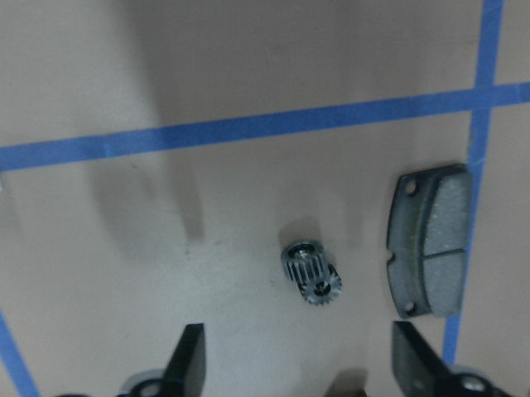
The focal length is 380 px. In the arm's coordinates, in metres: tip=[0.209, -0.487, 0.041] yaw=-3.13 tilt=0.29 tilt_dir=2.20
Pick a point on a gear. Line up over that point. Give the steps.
Gear: pixel (320, 291)
Spot straight below the gripper: (277, 283)
Gap right in the image ≈ 0.021 m
Gap up in the image ≈ -0.003 m
Image right, in the arm's axes = (cos(yaw), sin(yaw)) = (cos(-3.13), sin(-3.13)) = (-1.000, -0.012)
Image up, in the arm's axes = (-sin(yaw), cos(yaw)) = (0.012, -1.000)
Move = gap right × image right + gap up × image up = 0.021 × (-1.000, -0.012) + (-0.003) × (0.012, -1.000) = (-0.021, 0.003) m
Goal = tip + move = (0.209, -0.487) + (-0.021, 0.003) = (0.188, -0.484) m
Length of the move = √((-0.021)² + 0.003²) = 0.021 m
Lined up to begin with (within 0.02 m)? 0.021 ≥ 0.02, so no
